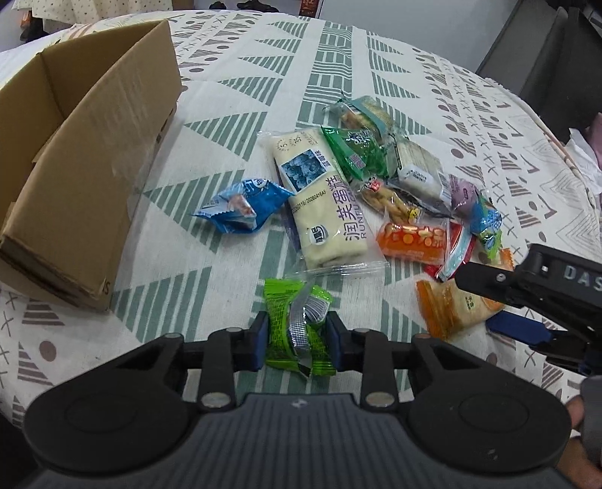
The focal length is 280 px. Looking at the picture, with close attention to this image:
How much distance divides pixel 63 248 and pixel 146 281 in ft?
0.23

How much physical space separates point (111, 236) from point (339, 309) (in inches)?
5.67

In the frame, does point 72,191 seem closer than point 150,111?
Yes

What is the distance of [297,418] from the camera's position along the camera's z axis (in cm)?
5.4

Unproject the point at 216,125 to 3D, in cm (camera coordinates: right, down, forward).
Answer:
(-7.4, -11.3, 22.8)

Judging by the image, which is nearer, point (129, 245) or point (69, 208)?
point (69, 208)

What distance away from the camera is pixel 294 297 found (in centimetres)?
14.0

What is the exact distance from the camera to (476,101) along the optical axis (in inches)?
14.10

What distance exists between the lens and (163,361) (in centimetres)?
7.3

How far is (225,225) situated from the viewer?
0.17 m

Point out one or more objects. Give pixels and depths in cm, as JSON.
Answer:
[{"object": "lime-green packet", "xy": [297, 327], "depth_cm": 13.0}]

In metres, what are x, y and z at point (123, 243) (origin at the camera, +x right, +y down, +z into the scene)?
(-0.113, -0.005, 0.155)

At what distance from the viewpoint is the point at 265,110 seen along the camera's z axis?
24.8 cm

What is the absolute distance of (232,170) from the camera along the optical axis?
0.670ft

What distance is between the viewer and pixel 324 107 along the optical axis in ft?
0.88

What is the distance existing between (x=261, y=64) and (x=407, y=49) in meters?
0.32

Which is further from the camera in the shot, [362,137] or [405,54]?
[405,54]

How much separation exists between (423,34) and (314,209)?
5.051 ft
